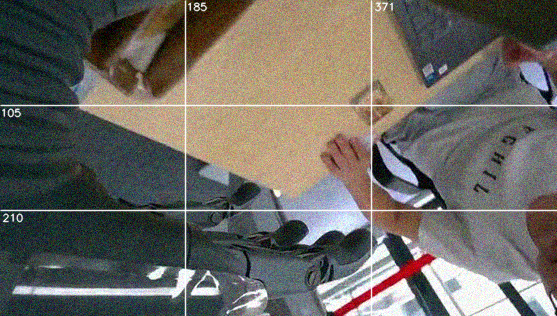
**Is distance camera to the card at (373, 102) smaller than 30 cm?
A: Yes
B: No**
B

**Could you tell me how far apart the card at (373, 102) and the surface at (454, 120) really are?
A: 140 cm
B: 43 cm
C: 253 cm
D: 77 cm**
B

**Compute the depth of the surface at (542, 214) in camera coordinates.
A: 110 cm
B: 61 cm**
B

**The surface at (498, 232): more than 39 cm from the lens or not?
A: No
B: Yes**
B

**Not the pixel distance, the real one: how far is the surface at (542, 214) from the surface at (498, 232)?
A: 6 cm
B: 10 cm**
B

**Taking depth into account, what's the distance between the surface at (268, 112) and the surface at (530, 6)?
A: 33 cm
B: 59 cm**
A

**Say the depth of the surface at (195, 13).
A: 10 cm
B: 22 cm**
B

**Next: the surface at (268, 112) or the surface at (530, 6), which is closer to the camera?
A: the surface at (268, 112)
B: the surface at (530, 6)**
B

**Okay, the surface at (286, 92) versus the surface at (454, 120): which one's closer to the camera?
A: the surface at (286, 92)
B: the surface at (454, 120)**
A

